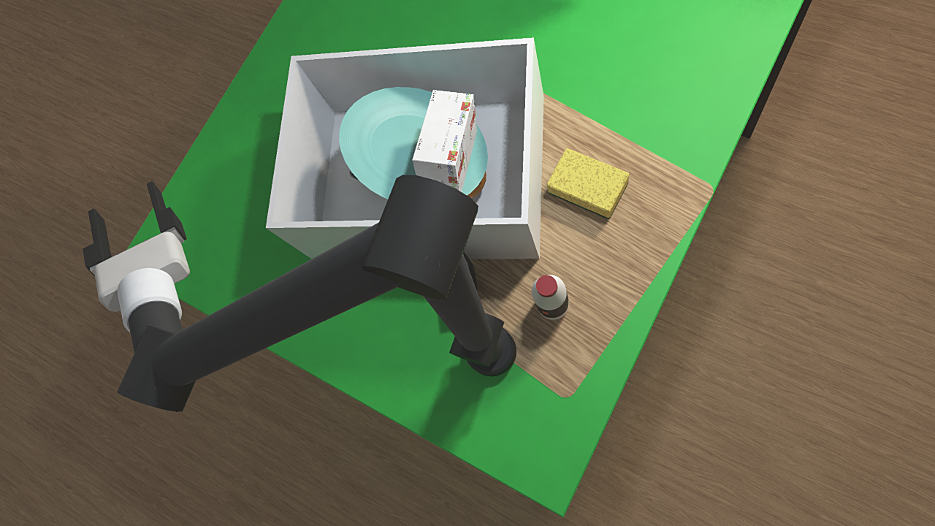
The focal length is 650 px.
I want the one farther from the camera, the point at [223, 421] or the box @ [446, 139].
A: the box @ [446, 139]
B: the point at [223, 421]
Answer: B
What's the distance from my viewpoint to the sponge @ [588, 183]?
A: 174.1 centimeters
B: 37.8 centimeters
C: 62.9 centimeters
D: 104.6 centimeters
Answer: D
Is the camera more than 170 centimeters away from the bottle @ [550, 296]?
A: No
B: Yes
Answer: A
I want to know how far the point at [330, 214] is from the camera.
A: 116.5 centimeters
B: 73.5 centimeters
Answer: A
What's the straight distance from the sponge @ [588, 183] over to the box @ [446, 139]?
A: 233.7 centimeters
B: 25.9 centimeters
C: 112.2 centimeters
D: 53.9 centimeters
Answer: B
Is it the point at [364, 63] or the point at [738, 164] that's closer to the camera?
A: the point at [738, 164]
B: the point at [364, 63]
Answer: B
